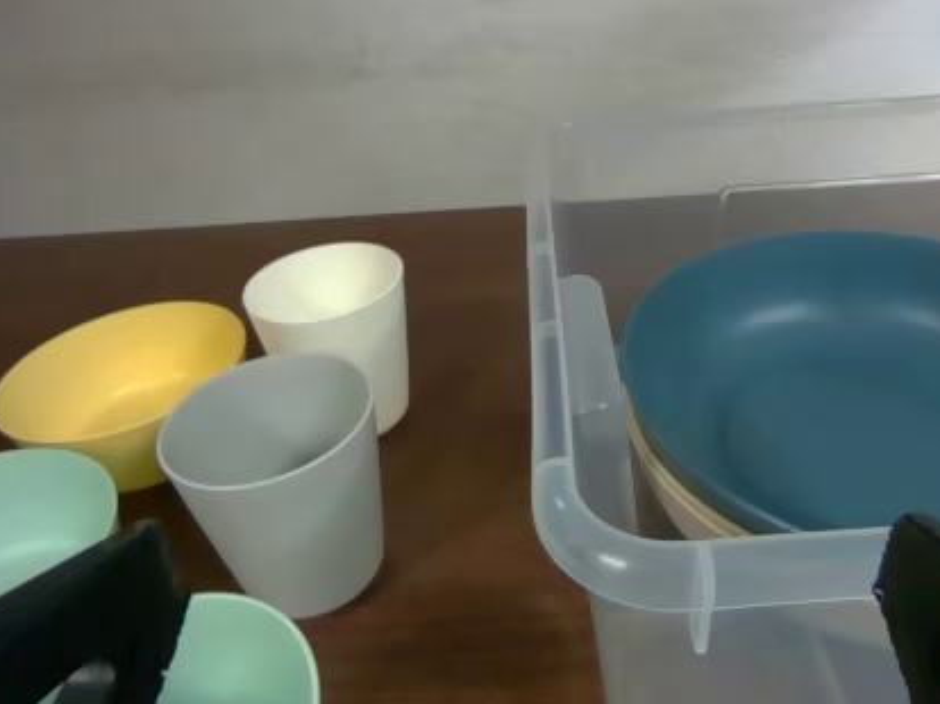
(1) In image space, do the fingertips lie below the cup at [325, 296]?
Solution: Yes
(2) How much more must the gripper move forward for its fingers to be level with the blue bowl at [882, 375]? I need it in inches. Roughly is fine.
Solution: 9 inches
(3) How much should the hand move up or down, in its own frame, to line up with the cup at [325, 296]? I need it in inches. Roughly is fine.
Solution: Down: 4 inches
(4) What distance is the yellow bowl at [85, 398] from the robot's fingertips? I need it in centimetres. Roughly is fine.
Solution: 39 centimetres
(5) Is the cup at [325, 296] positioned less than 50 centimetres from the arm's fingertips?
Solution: Yes
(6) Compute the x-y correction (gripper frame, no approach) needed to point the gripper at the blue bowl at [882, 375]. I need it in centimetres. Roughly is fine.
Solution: Right: 16 centimetres, down: 11 centimetres
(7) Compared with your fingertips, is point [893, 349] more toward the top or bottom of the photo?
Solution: Top
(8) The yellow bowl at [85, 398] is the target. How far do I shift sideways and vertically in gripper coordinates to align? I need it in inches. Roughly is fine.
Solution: Left: 10 inches, down: 6 inches
